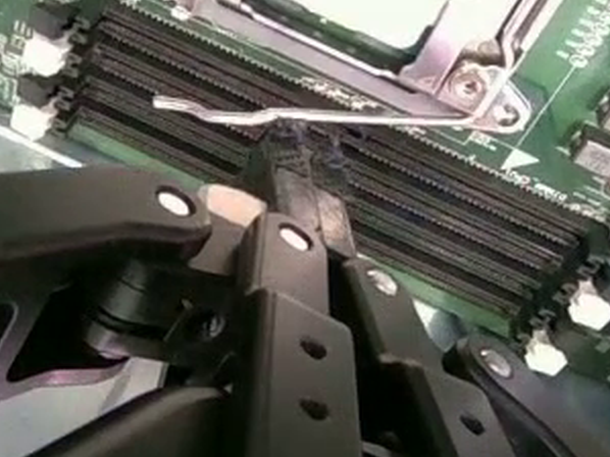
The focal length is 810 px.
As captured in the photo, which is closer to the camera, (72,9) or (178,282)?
(178,282)

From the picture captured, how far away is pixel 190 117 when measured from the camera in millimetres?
211

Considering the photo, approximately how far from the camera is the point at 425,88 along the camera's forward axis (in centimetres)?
18.9

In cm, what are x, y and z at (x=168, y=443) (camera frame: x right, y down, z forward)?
(-1.3, 2.1, 7.8)

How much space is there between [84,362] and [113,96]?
0.394 ft

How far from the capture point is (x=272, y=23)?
188mm

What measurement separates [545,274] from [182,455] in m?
0.16

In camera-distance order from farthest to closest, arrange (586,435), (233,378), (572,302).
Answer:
1. (572,302)
2. (586,435)
3. (233,378)

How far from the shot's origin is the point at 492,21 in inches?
6.94

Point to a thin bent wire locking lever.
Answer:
[392,119]

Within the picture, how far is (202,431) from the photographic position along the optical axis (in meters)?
0.08

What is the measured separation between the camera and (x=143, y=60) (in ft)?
0.66

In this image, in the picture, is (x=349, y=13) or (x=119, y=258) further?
(x=349, y=13)

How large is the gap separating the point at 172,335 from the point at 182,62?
107mm

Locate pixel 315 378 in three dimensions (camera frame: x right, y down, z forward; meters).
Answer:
(0.001, 0.016, 0.087)

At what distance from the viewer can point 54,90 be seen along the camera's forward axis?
20.0 centimetres

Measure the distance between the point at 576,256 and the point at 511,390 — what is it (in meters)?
0.10

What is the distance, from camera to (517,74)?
0.618 ft
